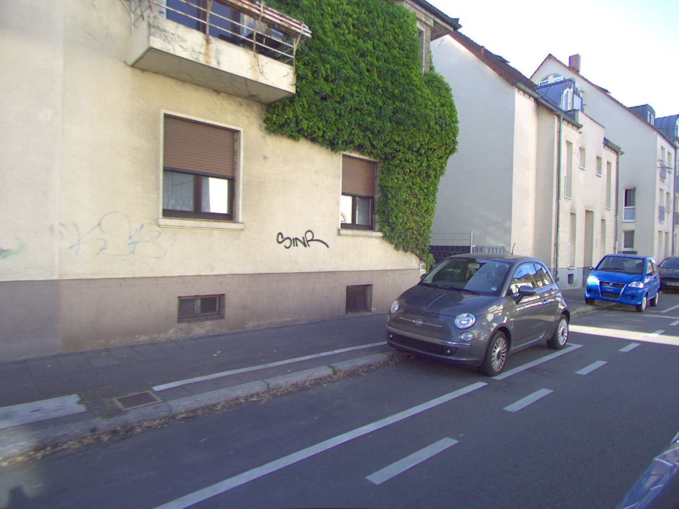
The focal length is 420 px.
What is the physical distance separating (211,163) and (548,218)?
44.4 ft

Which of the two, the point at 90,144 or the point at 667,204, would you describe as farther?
the point at 667,204

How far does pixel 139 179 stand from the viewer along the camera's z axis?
19.8ft

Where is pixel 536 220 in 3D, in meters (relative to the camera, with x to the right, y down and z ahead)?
(7.52, -1.25, 16.28)

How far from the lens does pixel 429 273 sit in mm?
6662

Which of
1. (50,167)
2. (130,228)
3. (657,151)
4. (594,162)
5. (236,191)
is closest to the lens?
(50,167)

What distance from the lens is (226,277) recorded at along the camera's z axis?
700 cm

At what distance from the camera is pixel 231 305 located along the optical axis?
705 cm

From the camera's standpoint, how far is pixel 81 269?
5563mm

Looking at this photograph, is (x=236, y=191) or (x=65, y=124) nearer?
(x=65, y=124)

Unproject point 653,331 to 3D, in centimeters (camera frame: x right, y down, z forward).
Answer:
(611, 144, 837)

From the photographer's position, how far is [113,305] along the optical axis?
5.83 m

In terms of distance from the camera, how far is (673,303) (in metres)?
13.5

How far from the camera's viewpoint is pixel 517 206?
49.7 feet

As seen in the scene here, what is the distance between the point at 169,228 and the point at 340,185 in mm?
3638

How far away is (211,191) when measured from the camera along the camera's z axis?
7158 millimetres

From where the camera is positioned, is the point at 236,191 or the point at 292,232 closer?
the point at 236,191

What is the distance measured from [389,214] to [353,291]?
73.1 inches

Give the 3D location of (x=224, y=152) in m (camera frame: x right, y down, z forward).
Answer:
(-1.95, -1.66, 7.06)

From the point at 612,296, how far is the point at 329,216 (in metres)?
8.78

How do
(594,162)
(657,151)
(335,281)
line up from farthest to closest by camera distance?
(657,151), (594,162), (335,281)

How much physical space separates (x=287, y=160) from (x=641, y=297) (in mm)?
10325

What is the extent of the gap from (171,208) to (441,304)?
430cm
